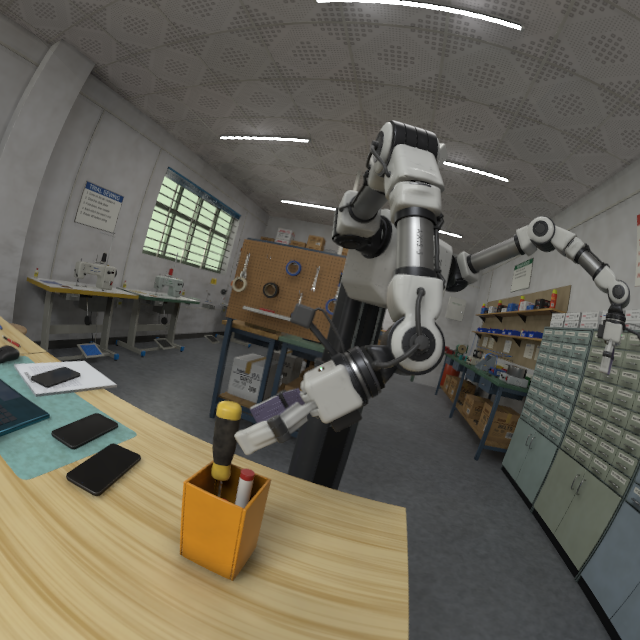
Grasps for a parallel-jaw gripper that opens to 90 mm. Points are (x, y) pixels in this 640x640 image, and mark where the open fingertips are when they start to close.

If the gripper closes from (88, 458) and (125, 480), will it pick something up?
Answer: Yes

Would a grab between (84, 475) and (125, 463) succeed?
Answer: No

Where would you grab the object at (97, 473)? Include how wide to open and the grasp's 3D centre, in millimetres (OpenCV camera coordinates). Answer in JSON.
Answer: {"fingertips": [[93, 454], [130, 474]], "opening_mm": 89, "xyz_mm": [-368, 254, 439]}

